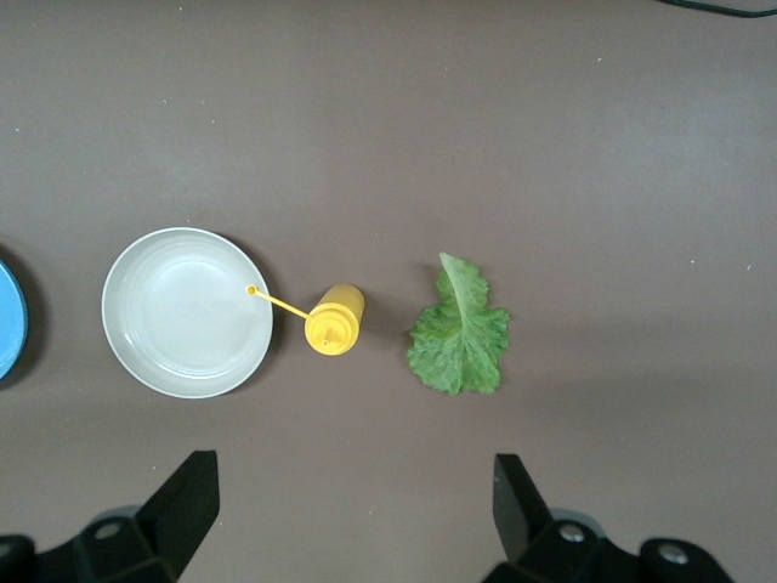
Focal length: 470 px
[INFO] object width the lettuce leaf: 106 millimetres
